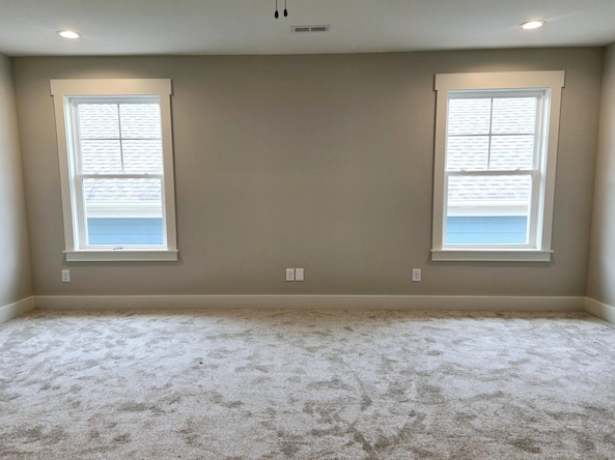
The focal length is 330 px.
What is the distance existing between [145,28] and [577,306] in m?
4.76

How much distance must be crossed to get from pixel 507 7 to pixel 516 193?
66.8 inches

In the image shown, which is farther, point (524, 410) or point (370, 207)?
point (370, 207)

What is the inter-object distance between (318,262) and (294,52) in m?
2.08

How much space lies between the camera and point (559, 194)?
11.0 ft

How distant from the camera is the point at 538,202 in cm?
339

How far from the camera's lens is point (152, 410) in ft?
5.89

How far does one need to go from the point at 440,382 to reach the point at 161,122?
3.31 meters

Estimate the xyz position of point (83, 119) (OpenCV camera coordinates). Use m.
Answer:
(-2.29, -1.13, 3.39)

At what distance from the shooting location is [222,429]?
1656 mm

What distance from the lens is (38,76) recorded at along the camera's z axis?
3250 mm

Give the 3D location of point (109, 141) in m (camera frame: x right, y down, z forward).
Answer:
(-2.03, -0.91, 3.40)

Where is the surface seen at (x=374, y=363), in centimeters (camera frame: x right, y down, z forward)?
(47, 93, 234)

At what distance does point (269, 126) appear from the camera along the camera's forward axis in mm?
3363

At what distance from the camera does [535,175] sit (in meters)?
3.38

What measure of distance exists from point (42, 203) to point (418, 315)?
3969 millimetres

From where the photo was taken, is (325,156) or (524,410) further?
(325,156)

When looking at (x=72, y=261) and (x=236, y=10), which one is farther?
(x=72, y=261)

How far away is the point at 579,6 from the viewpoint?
8.12ft

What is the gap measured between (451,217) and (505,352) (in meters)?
1.42

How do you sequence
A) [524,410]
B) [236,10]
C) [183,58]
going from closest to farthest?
[524,410], [236,10], [183,58]

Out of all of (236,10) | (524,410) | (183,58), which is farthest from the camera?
(183,58)

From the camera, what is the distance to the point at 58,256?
135 inches
